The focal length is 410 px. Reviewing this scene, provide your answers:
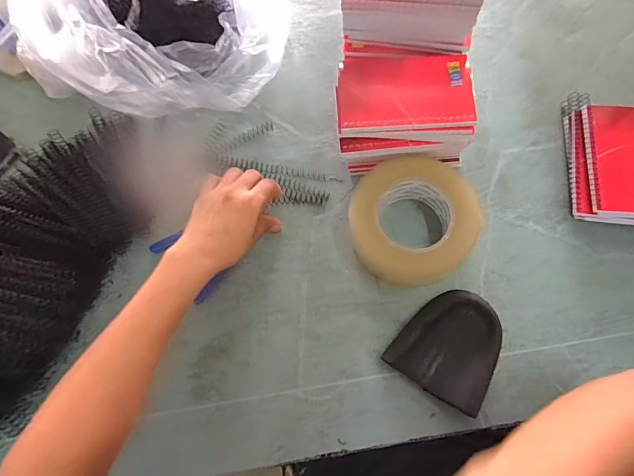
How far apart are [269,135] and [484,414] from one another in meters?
0.40

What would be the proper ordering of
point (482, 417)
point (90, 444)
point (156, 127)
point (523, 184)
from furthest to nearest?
1. point (156, 127)
2. point (523, 184)
3. point (482, 417)
4. point (90, 444)

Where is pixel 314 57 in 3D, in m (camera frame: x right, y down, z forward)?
(-0.002, -0.238, 0.540)

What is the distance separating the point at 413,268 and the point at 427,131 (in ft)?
0.44

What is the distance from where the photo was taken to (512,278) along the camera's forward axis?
425 mm

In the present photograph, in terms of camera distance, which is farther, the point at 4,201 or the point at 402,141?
the point at 4,201

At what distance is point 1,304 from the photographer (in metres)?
0.39

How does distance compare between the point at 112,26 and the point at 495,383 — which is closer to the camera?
the point at 495,383

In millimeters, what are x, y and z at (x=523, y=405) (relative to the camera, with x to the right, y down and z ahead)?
(207, 167, 393)

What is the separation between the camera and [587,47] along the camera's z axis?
504mm

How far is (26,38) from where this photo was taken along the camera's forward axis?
18.05 inches

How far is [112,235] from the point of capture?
482 mm

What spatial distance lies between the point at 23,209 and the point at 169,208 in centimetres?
14.8

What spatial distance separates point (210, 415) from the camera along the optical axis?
0.43 m

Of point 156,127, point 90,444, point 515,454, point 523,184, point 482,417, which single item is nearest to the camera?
point 515,454

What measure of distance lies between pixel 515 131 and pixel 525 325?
9.20 inches

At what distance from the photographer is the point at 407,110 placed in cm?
39.1

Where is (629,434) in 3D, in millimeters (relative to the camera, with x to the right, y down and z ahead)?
(180, 113, 221)

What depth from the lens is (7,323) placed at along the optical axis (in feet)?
1.28

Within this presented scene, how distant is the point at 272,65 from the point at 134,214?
250mm

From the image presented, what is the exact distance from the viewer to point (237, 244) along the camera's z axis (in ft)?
1.29

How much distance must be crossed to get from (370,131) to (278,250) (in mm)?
166

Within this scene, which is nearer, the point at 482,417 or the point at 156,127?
the point at 482,417
